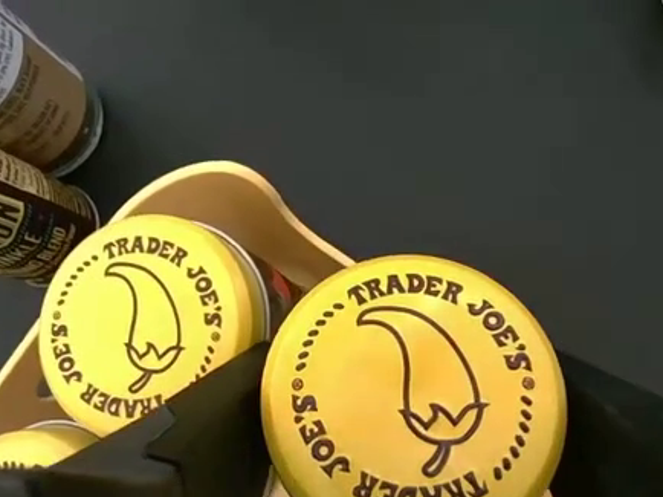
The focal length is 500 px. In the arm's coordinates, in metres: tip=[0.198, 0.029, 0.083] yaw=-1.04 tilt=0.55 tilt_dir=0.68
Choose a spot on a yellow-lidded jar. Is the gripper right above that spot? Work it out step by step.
Yellow-lidded jar: at (411, 401)
Where the gripper would land: (391, 366)
Error right in the image: about 0.003 m
Error up in the image: about -0.006 m
Image right, in the arm's axes = (cos(yaw), sin(yaw)) = (cos(-1.04), sin(-1.04)) = (0.506, -0.862)
Image up, in the arm's axes = (-sin(yaw), cos(yaw)) = (0.862, 0.506)
Move = error right * image right + error up * image up = 0.003 * (0.506, -0.862) + (-0.006) * (0.862, 0.506) = (-0.004, -0.006) m
Target = tip + move = (0.198, 0.029) + (-0.004, -0.006) = (0.194, 0.023) m
Length of the move = sqrt((-0.004)^2 + (-0.006)^2) = 0.007 m
Lined up (within 0.02 m)? 0.007 < 0.02, so yes
